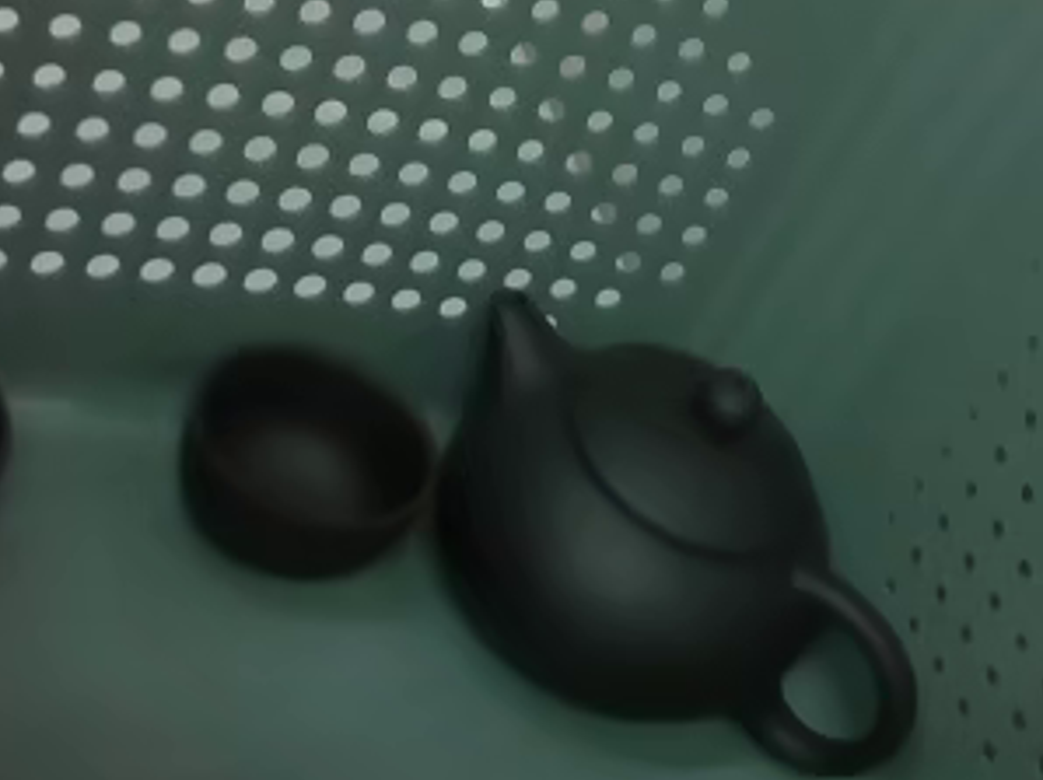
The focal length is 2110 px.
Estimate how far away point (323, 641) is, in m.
0.39
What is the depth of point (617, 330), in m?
0.44
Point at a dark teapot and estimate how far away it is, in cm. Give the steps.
Position in the image: (628, 505)
Opposite edges: (447, 463), (879, 616)
Size in pixels = √((879 - 447)² + (616 - 463)²) = 458 px
Real size ≈ 9.0 cm
Depth = focal length · real size / size in pixels = 2110 · 9.0 / 458 = 41.5 cm
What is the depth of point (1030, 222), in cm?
39.9
